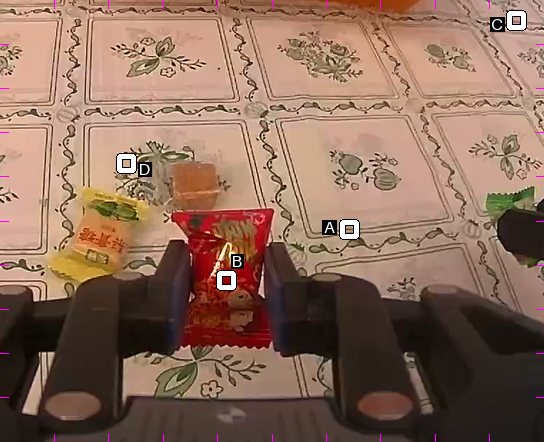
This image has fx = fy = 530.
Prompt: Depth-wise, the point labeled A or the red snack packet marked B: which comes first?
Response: the red snack packet marked B

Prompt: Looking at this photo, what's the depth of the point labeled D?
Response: about 25.3 cm

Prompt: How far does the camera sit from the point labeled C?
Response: about 40.8 cm

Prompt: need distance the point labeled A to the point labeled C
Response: about 28.9 cm

